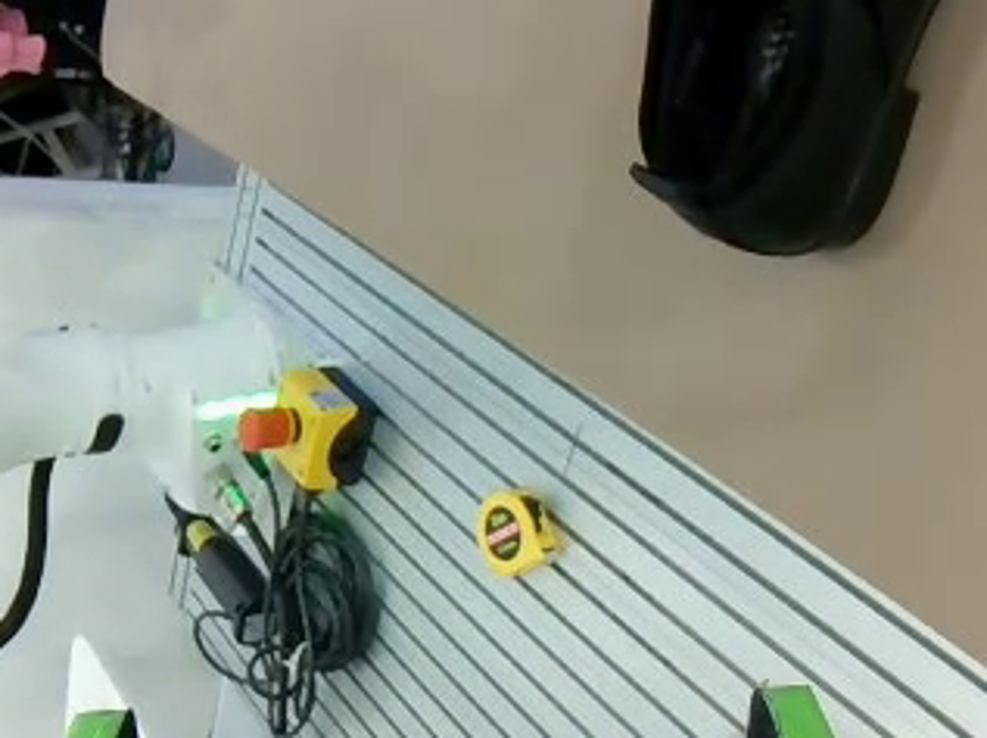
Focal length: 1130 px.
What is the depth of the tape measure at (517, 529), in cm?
79.4
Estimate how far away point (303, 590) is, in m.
0.999
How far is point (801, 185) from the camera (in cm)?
36.7
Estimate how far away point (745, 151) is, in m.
0.367
